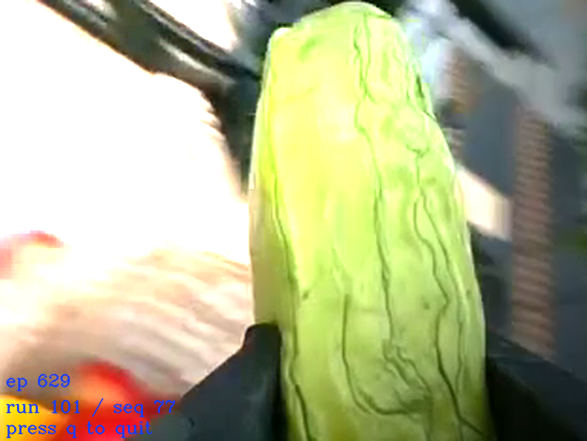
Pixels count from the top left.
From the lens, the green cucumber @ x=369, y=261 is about 3.7 inches away.
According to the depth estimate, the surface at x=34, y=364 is 16.9 inches from the camera.
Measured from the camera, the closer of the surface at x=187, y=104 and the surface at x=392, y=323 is the surface at x=392, y=323.
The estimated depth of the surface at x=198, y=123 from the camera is 25.5 inches.
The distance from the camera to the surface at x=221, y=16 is 29.2 inches.
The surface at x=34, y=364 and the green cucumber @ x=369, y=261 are 15.7 inches apart.
